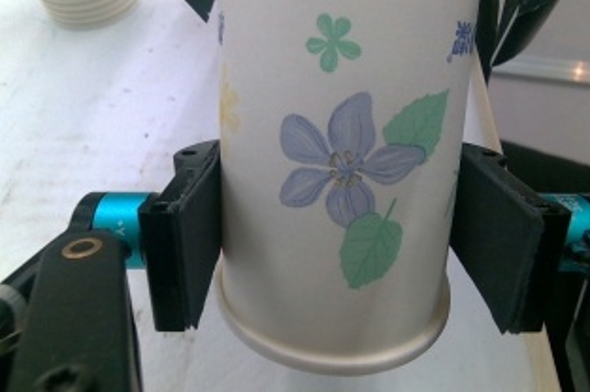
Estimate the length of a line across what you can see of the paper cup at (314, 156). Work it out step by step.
True size ≈ 4.8 cm
Edges: (224, 156), (459, 157)
Apparent size = sqrt((459 - 224)^2 + (157 - 156)^2) = 235 px
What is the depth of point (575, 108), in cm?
105.7
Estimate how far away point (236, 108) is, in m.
0.079
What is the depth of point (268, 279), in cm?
8.4
